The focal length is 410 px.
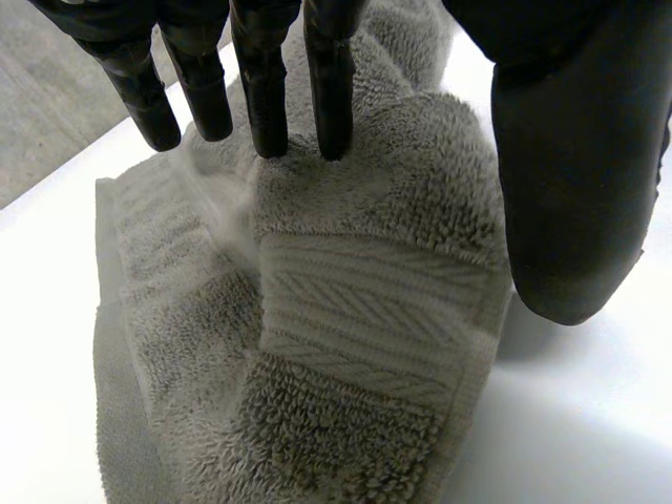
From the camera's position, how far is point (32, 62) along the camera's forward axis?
575 mm

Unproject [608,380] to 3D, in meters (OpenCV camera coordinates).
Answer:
(0.111, 0.051, 0.167)

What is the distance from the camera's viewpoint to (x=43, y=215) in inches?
19.15

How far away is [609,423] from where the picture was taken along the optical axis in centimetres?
15.7

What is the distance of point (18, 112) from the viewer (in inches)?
22.58

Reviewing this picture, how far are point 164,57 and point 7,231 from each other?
38.3cm

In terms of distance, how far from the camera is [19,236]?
45.7 centimetres

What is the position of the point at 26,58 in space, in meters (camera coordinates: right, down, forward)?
(-0.432, -0.275, 0.570)

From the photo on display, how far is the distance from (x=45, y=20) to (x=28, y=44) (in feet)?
0.141

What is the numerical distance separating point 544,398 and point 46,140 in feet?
2.329

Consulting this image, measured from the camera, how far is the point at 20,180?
589 millimetres

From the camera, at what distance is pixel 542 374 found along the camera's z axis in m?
0.176

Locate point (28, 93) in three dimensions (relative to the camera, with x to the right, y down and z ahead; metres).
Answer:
(-0.436, -0.229, 0.578)

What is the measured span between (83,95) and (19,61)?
81 millimetres

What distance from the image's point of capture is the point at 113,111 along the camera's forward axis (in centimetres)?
65.7

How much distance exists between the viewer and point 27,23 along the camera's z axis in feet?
1.852

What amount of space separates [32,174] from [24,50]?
16.9cm
